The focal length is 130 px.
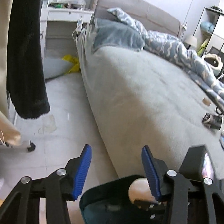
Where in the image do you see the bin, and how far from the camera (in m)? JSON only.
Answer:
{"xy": [96, 213], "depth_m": 0.419}

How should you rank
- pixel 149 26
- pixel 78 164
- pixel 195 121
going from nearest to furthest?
pixel 78 164
pixel 195 121
pixel 149 26

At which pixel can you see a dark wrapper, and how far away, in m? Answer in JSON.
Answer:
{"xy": [211, 121], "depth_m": 0.335}

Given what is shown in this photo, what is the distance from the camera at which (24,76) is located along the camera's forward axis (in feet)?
0.971

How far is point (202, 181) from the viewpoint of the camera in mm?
60

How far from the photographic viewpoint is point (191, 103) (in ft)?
1.470

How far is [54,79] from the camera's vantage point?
43.64 inches

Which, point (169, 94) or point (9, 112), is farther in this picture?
point (169, 94)

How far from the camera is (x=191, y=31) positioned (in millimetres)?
1877

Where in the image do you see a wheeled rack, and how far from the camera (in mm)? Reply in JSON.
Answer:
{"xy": [31, 146], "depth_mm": 549}

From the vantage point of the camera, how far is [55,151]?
61.9cm

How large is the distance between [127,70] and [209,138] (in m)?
0.424

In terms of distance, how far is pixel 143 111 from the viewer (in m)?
0.395

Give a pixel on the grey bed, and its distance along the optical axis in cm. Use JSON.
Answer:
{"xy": [138, 94], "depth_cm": 43.9}

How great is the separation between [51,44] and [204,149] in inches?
70.56

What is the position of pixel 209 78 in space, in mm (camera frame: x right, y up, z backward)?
(634, 223, -641)

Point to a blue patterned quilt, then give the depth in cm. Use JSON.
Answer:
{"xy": [201, 60], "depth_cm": 73.0}

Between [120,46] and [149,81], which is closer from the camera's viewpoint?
[149,81]

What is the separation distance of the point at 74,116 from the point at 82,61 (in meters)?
0.504

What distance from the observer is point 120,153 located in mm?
475

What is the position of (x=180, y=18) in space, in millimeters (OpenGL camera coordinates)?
(1218, 1720, -1633)

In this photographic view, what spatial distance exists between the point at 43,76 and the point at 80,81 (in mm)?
842

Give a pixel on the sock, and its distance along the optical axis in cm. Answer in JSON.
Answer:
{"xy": [137, 190], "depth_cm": 20.7}
